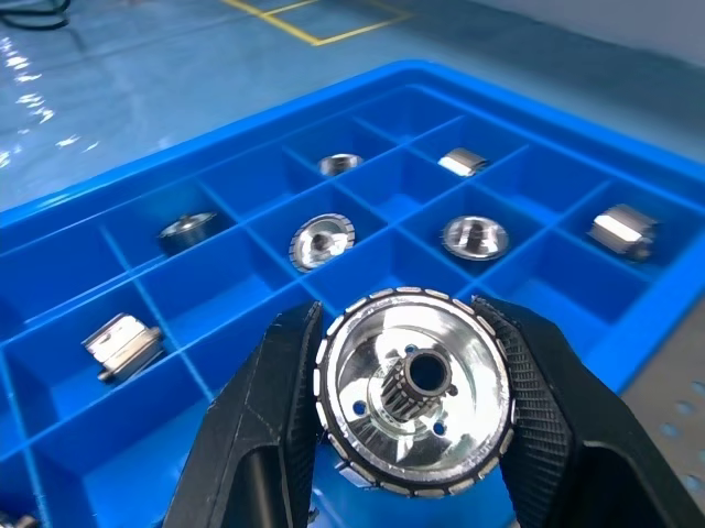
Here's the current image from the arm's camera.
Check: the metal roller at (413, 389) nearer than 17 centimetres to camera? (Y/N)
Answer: Y.
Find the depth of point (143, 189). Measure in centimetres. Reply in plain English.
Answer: The estimated depth of point (143, 189) from the camera is 23.3 centimetres.
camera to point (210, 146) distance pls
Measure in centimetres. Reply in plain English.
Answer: The camera sees point (210, 146) at a depth of 24.8 centimetres.
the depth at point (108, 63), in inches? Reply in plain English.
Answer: Point (108, 63) sits 22.2 inches from the camera.
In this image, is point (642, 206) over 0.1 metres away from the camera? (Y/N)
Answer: Y.
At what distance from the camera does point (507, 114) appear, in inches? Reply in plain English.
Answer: From the viewpoint of this photo, point (507, 114) is 11.1 inches away.
